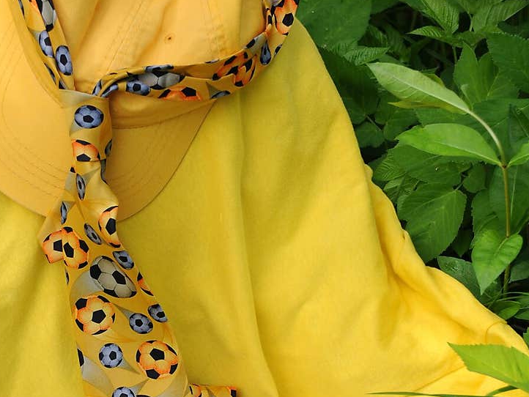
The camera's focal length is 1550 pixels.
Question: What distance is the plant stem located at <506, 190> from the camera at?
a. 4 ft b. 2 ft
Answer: a

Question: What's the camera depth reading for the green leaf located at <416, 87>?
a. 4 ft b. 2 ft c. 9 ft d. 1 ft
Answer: a

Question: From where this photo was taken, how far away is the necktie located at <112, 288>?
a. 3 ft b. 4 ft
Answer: b

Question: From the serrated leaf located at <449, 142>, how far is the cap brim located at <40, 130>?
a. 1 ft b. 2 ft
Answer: a

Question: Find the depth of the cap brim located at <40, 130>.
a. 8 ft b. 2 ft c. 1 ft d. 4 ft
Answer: d

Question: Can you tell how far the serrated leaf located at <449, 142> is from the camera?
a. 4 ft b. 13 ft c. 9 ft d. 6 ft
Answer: a

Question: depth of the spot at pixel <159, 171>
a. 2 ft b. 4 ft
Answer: b

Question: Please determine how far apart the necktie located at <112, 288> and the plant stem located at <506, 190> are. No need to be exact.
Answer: 1 ft

